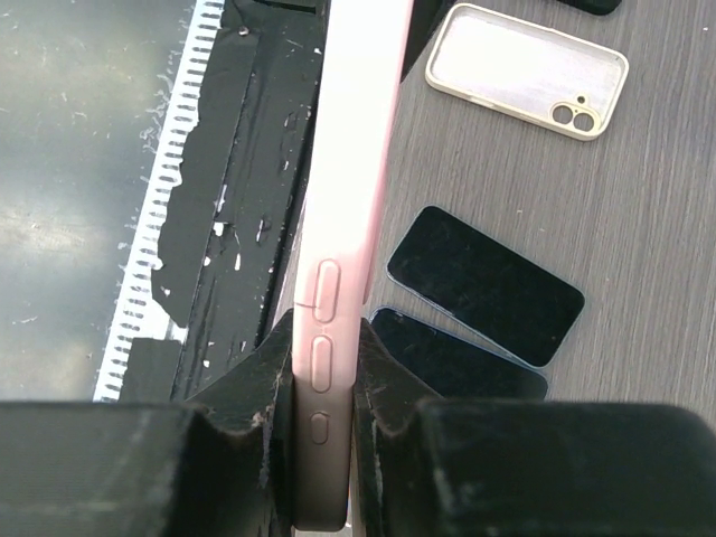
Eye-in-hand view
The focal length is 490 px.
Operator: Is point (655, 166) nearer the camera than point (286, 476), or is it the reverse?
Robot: Point (286, 476).
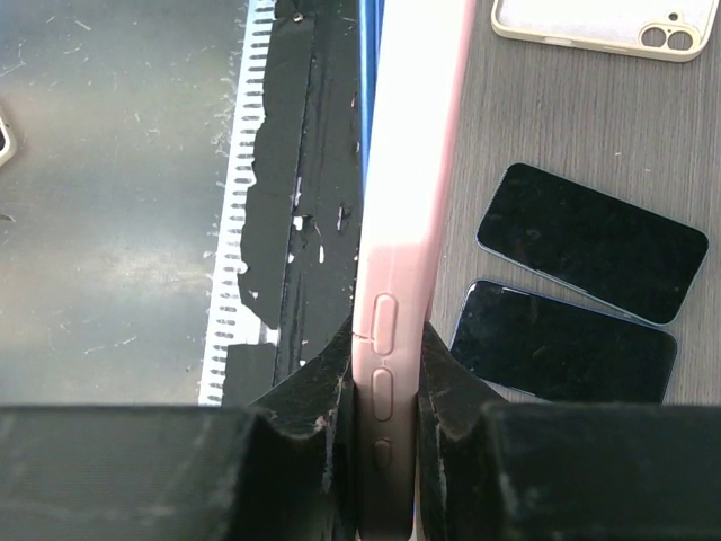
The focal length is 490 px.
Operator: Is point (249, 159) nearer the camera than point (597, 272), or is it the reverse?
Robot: Point (597, 272).
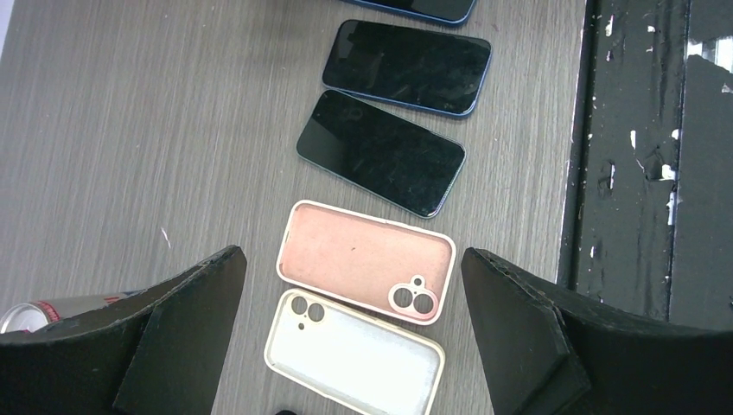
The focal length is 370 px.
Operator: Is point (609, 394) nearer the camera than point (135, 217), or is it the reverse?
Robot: Point (609, 394).
